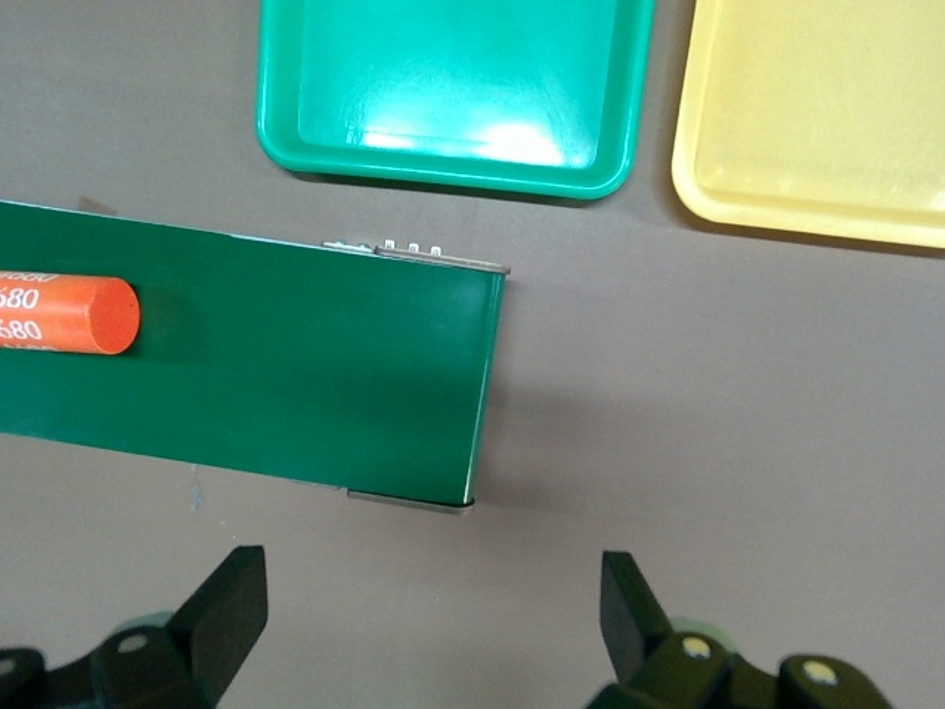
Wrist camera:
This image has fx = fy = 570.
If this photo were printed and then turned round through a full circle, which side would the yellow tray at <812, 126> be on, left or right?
Right
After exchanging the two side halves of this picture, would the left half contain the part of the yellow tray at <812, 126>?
Yes
